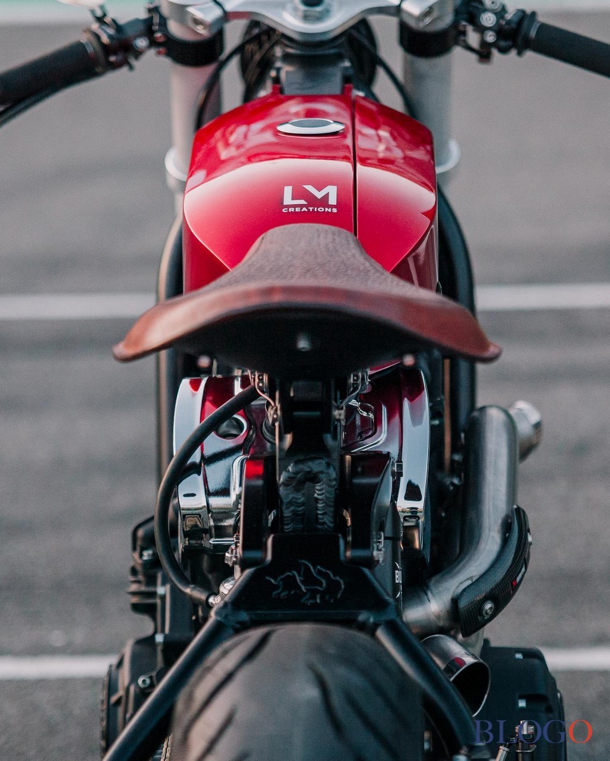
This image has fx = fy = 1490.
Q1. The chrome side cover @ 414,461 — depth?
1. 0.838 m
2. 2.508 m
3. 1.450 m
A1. 3

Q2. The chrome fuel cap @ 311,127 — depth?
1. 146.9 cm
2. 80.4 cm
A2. 1

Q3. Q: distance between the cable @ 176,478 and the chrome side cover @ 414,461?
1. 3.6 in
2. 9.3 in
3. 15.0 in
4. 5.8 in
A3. 2

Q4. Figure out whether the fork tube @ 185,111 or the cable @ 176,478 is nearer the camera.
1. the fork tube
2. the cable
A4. 2

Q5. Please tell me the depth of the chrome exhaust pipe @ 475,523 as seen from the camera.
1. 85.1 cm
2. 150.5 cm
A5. 2

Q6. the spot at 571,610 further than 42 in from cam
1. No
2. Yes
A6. 2

